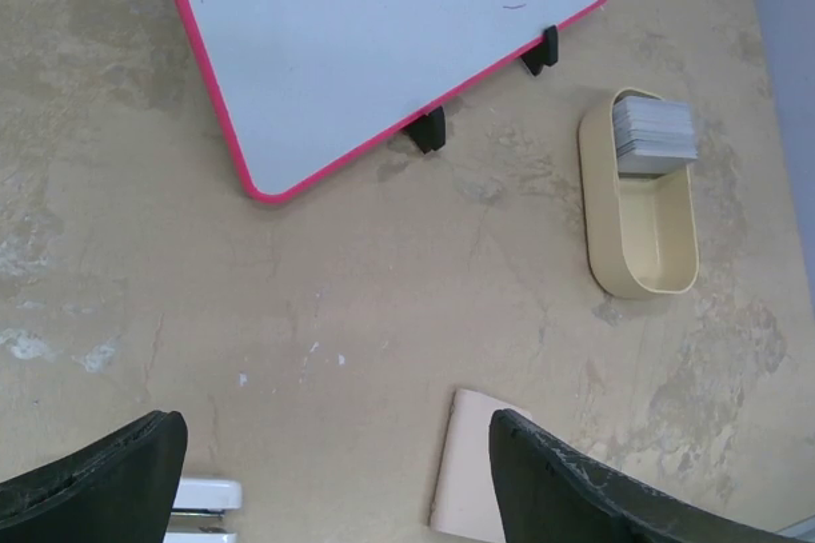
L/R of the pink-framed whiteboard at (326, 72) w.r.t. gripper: Left.
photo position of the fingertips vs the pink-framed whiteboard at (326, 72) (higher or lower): Lower.
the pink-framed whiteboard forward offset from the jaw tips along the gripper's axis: 10.9 inches.
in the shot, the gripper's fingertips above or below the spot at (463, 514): Above.
